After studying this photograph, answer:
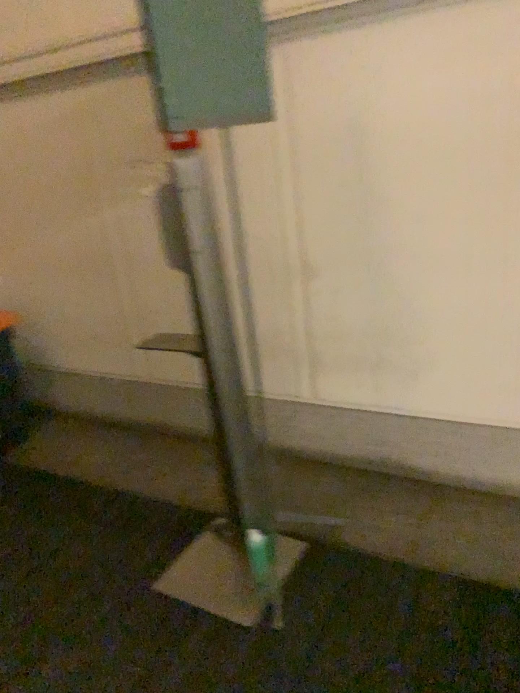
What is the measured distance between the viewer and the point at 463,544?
1935mm

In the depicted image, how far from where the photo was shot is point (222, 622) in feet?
5.72

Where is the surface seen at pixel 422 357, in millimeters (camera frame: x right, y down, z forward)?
(613, 69, 2135)

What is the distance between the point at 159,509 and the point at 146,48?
1.83 m

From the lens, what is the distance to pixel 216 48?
1.38m

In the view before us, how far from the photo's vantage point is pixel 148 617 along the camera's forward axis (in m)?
1.79

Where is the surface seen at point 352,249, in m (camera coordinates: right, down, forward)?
(0.35, -0.34, 2.12)

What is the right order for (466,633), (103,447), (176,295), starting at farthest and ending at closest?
(103,447), (176,295), (466,633)

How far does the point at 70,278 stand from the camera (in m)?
2.95

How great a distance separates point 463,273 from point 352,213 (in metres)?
0.45

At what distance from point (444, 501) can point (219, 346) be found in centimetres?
113

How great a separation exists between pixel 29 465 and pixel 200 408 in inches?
34.4

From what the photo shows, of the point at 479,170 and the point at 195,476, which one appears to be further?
the point at 195,476

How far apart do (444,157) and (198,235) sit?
0.88 m

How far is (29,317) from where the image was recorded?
325 centimetres

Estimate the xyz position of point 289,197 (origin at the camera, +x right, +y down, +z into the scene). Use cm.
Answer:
(12, -54, 217)

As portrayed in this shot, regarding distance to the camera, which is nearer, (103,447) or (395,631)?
(395,631)

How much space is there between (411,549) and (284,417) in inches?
33.1

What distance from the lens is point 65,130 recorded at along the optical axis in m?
2.61

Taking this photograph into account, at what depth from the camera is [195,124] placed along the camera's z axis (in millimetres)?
1377

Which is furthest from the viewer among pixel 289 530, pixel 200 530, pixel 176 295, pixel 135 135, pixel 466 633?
pixel 176 295

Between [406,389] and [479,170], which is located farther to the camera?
[406,389]

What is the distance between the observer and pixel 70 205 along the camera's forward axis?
2.77m
